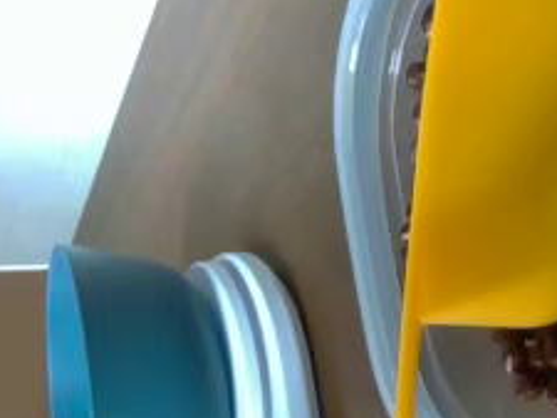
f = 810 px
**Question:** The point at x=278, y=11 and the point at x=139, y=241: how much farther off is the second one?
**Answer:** 31.9 cm

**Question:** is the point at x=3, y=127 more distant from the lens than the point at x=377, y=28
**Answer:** Yes

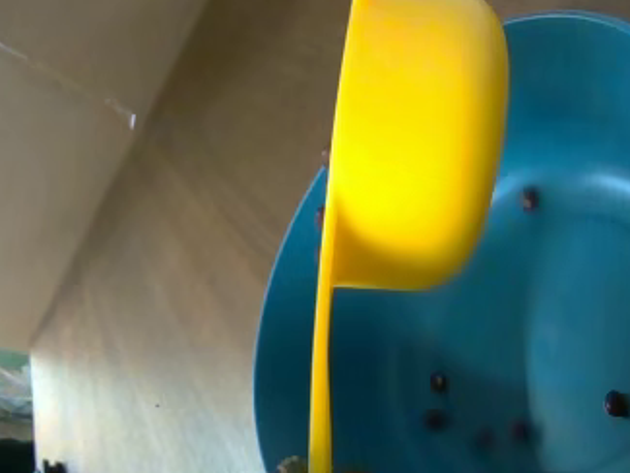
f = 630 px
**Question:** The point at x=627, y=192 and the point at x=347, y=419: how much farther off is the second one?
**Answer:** 3.4 cm

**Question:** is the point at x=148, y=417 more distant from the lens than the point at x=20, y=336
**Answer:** No

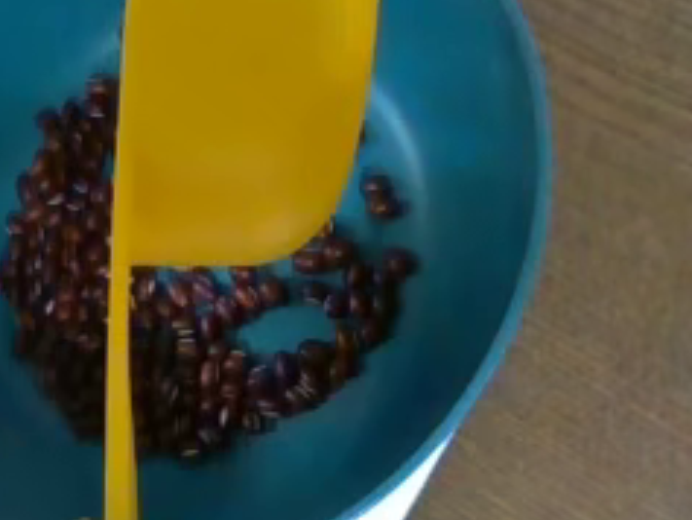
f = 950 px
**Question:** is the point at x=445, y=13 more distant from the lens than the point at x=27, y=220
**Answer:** No

